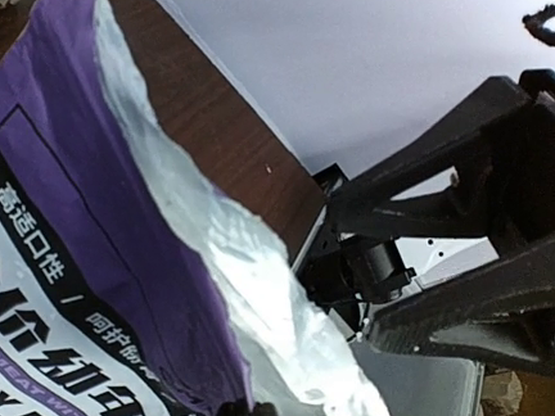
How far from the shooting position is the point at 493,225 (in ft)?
0.551

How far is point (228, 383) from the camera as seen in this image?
95 millimetres

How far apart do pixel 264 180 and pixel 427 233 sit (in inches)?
17.58

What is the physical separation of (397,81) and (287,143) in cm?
22.1

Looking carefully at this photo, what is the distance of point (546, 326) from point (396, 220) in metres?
0.066

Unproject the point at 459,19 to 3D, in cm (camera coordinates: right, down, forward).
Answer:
(25.4, -25.5, 52.2)

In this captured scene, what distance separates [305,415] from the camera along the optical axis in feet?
0.355

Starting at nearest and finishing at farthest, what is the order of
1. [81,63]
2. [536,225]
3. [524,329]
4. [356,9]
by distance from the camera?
[81,63] → [524,329] → [536,225] → [356,9]

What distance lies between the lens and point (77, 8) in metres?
0.087

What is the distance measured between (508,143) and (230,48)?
23.47 inches

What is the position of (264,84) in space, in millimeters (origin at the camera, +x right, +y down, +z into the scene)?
(-21, -202, 685)

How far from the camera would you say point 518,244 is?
0.152m

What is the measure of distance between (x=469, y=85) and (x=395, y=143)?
15.6 cm

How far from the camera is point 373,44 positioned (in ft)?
1.919

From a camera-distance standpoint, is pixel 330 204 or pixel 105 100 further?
pixel 330 204

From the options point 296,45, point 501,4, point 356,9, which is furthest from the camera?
point 296,45

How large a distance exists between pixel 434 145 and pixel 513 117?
0.108ft

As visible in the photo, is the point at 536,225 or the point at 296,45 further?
the point at 296,45

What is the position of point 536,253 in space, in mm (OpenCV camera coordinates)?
(67, 12, 98)

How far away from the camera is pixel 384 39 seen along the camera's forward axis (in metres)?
0.575

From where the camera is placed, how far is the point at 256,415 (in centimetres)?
8.5

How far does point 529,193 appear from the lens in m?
0.146
